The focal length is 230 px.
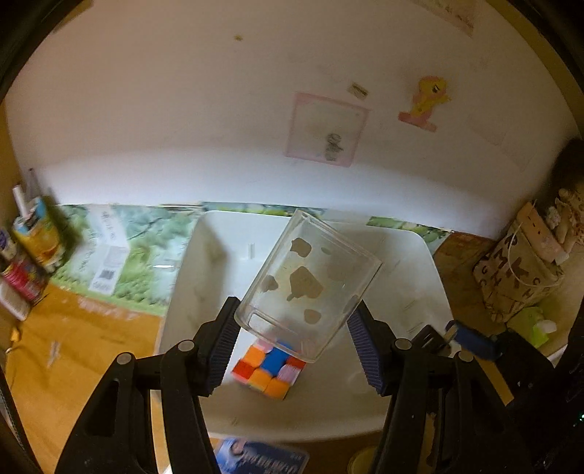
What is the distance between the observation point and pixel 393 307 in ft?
1.008

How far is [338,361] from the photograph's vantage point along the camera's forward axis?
0.814 feet

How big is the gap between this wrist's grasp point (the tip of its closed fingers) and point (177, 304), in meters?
0.136

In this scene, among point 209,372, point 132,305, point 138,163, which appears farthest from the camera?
point 132,305

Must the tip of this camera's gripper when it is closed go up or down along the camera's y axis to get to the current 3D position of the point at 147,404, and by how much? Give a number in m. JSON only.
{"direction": "down", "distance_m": 0.025}

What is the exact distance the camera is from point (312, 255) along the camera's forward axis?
0.350ft

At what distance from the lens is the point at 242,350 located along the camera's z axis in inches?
9.61

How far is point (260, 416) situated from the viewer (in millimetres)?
192

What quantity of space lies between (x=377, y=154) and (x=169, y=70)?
0.230 m

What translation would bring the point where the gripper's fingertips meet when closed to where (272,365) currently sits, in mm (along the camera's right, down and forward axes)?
(-19, 80, 58)

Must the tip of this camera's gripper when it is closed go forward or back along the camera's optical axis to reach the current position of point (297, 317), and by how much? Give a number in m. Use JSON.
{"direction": "back", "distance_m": 0.028}

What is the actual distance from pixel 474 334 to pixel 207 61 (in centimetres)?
32.5

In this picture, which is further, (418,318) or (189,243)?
(418,318)

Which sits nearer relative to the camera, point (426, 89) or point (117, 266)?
point (426, 89)

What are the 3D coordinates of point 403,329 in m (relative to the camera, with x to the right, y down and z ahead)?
(0.163, 0.125, 0.284)

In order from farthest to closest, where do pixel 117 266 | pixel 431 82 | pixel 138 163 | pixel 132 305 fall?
pixel 117 266, pixel 132 305, pixel 138 163, pixel 431 82

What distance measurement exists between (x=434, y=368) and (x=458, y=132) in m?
0.252

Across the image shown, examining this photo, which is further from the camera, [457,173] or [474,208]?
[474,208]

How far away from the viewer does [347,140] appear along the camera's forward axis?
204mm

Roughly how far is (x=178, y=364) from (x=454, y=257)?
1.506 ft

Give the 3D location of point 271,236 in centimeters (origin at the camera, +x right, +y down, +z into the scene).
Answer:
(-2.8, -1.0, 29.6)

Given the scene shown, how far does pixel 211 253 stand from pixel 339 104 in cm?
24.9

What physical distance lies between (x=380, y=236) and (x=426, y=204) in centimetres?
8.2

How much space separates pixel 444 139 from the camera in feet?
0.627

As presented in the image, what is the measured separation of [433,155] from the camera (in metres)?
0.208

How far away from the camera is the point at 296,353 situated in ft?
0.326

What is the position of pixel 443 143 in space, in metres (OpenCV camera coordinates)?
(0.172, -0.115, 0.194)
